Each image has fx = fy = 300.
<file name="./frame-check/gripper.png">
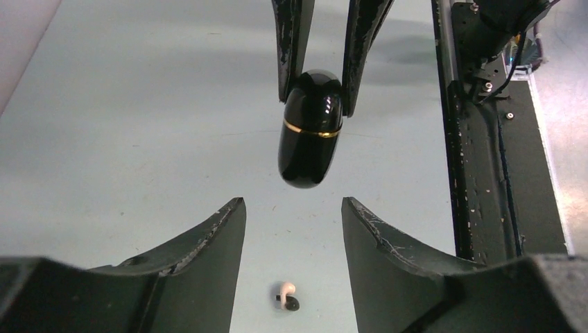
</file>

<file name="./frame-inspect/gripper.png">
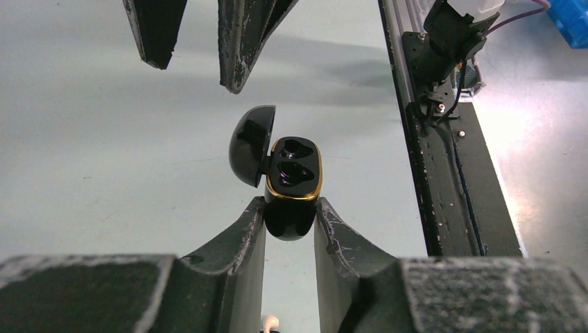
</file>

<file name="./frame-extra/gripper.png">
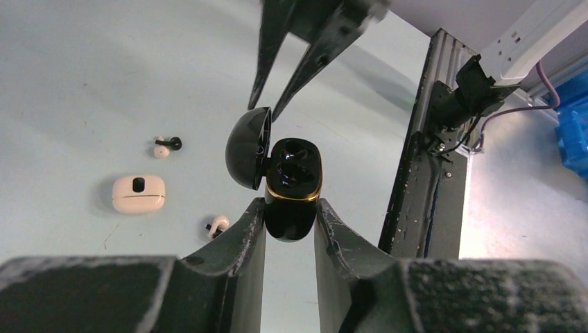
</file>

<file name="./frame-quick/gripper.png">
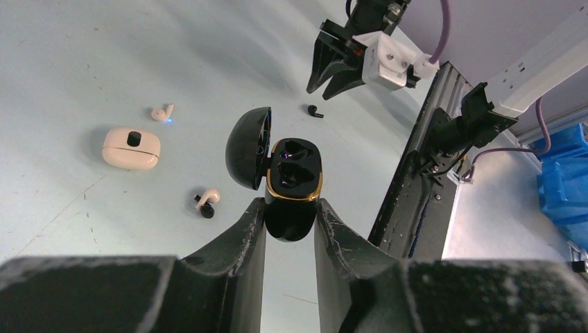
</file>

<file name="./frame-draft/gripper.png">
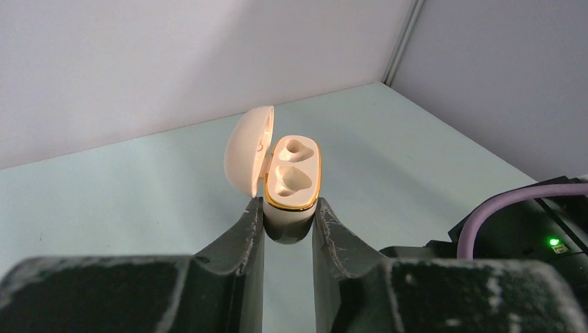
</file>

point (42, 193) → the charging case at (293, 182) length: 53 cm
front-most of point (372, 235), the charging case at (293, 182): the charging case at (293, 182)
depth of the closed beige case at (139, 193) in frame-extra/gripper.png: 33 cm
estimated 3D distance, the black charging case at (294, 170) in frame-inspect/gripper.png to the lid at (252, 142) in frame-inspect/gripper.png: 2 cm
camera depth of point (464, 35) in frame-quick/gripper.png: 75 cm
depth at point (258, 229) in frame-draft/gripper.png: 10 cm
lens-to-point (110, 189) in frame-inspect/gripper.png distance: 40 cm
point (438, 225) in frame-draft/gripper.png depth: 56 cm
